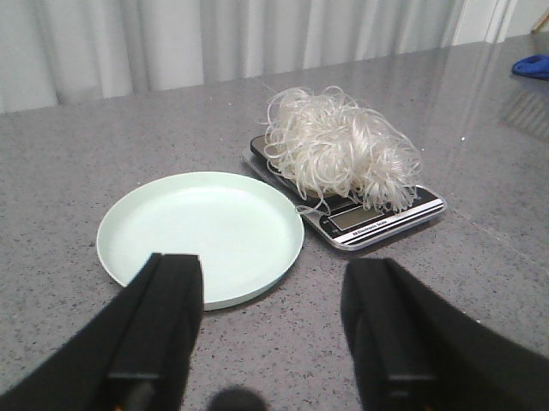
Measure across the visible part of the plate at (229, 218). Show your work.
Real span ≈ 18.2 cm
Edge pixels: (110, 209), (293, 262)
Apparent span = sqrt((293 - 110)^2 + (262 - 209)^2) = 191 px
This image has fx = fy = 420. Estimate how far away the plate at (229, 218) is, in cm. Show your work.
Distance from the camera = focal length * real span / apparent span = 420 * 18.2 / 191 = 40.0 cm
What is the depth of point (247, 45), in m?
0.76
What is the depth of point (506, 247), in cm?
41.7
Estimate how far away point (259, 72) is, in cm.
79.9
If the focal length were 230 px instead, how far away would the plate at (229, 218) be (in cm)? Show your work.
Distance from the camera = focal length * real span / apparent span = 230 * 18.2 / 191 = 21.9 cm
